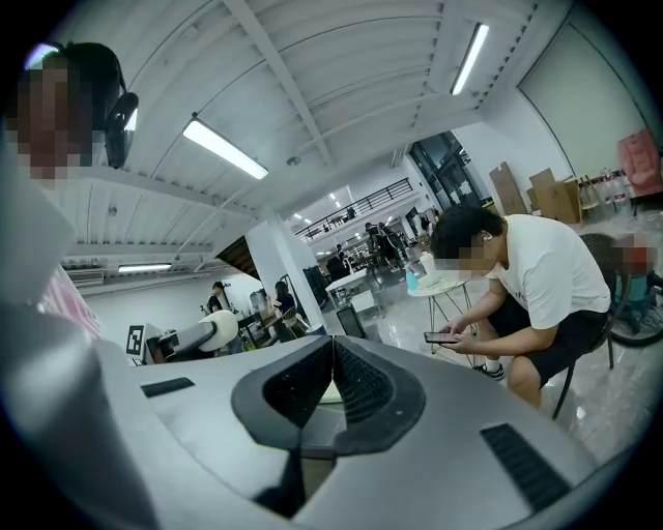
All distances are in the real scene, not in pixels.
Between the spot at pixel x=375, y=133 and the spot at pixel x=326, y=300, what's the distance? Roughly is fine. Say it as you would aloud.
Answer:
Three hundred ninety-two centimetres.
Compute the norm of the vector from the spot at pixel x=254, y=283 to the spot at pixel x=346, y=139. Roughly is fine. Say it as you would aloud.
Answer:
Five hundred forty-two centimetres.
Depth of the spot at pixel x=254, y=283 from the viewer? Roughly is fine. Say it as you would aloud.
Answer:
Five hundred forty-nine centimetres.
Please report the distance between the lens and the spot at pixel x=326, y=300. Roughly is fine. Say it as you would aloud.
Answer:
Four hundred six centimetres.
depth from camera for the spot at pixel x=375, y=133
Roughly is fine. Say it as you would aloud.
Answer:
Two hundred thirty-two centimetres.
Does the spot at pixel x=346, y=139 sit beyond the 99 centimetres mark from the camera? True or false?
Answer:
True.
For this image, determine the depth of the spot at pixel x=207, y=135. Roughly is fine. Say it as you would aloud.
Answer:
Ninety-six centimetres.
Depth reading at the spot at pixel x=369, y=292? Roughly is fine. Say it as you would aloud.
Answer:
Two hundred forty-four centimetres.
